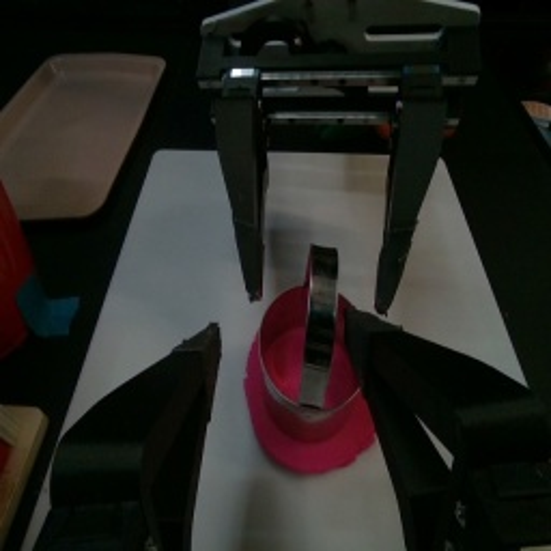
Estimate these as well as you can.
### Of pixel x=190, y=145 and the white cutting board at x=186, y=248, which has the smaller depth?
Of the white cutting board at x=186, y=248 and pixel x=190, y=145, the one nearer the lens is the white cutting board at x=186, y=248.

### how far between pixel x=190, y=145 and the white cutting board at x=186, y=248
Taking depth into account, pixel x=190, y=145 and the white cutting board at x=186, y=248 are 105 mm apart.

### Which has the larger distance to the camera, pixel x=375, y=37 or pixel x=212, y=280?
Between pixel x=375, y=37 and pixel x=212, y=280, the one lying at greater depth is pixel x=212, y=280.

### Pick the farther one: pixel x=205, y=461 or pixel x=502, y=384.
Between pixel x=205, y=461 and pixel x=502, y=384, the one lying at greater depth is pixel x=205, y=461.

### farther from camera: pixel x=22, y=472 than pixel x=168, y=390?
Yep.

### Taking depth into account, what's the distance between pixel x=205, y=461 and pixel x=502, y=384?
A string stretched from pixel x=205, y=461 to pixel x=502, y=384 would measure 146 mm.

